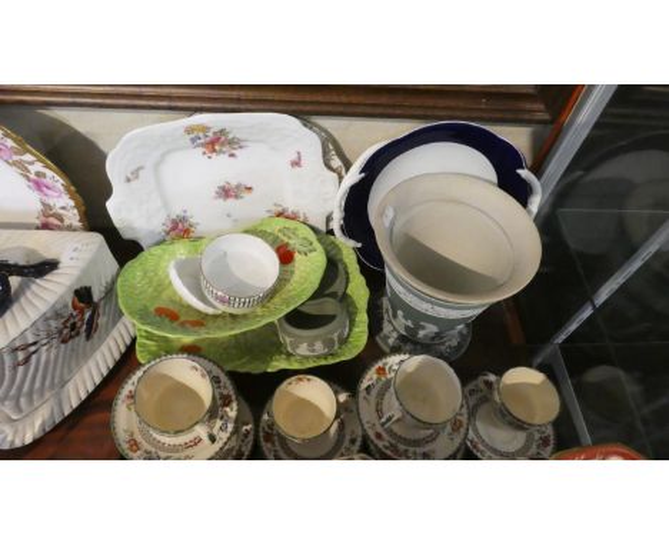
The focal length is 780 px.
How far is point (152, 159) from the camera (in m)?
0.83
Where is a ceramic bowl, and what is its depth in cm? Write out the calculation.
Location: (422, 160)
Opposite edges: (336, 203), (516, 149)
Apparent span = √((516 − 336)² + (203 − 149)²) = 188 px
Actual span ≈ 19.9 cm
Depth = focal length × actual span ÷ apparent span = 780 × 19.9 ÷ 188 = 82.6 cm
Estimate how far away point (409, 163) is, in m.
0.83
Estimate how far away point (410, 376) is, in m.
0.84
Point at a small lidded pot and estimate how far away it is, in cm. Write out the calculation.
Location: (315, 328)
Opposite edges: (282, 339), (348, 315)
Apparent span = √((348 − 282)² + (339 − 315)²) = 70 px
Actual span ≈ 7.6 cm
Depth = focal length × actual span ÷ apparent span = 780 × 7.6 ÷ 70 = 84.7 cm
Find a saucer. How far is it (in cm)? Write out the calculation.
Location: (187, 449)
Opposite edges: (112, 430), (248, 418)
Apparent span = √((248 − 112)² + (430 − 418)²) = 137 px
Actual span ≈ 14.0 cm
Depth = focal length × actual span ÷ apparent span = 780 × 14.0 ÷ 137 = 79.7 cm
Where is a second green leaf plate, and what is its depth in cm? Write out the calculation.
Location: (268, 338)
Opposite edges: (142, 360), (365, 303)
Apparent span = √((365 − 142)² + (360 − 303)²) = 230 px
Actual span ≈ 26.0 cm
Depth = focal length × actual span ÷ apparent span = 780 × 26.0 ÷ 230 = 88.2 cm
